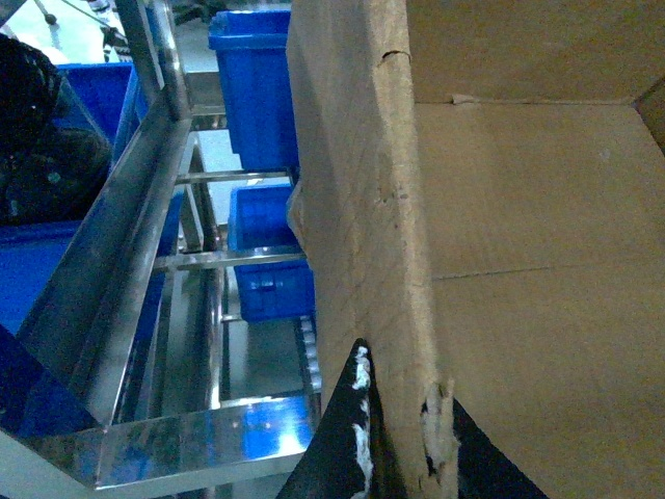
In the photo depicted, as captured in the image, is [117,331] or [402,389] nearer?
[402,389]

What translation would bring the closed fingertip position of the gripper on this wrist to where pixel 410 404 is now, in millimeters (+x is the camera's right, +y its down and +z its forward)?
(3, 2, -28)

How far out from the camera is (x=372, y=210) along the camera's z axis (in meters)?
0.09

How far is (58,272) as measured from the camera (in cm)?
35.3

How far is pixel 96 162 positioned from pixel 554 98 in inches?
26.15

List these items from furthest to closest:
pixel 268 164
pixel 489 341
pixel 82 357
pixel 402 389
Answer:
pixel 268 164 → pixel 82 357 → pixel 489 341 → pixel 402 389

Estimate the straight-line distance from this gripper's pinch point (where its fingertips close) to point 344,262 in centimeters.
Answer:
3.4

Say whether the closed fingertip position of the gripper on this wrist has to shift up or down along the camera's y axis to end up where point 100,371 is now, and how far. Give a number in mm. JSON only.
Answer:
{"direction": "down", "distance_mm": 73}

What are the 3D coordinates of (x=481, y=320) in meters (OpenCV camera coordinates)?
(0.091, 0.040, 0.273)

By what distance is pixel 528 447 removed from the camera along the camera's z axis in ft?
0.79

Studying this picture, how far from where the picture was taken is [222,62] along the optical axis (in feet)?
1.65

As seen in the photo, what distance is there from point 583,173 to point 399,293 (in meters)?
0.33

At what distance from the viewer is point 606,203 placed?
328 mm

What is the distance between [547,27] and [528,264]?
0.530ft

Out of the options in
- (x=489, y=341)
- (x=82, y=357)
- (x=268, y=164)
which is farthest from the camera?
(x=268, y=164)

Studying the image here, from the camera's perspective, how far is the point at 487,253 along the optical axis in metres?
0.29

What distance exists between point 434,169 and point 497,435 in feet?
0.61

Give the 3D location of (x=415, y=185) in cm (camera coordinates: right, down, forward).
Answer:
(1.3, -1.3, 7.4)

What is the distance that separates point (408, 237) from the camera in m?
0.07

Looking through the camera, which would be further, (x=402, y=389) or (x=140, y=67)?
(x=140, y=67)

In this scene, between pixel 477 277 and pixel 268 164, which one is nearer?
pixel 477 277

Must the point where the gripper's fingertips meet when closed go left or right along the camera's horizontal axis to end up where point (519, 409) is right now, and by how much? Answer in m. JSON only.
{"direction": "right", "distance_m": 0.097}

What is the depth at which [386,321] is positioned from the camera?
83 mm

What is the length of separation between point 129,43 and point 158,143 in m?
0.18

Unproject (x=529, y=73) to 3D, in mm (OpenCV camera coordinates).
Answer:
(146, -145, 326)

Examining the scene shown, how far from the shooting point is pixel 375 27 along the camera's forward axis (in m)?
0.08
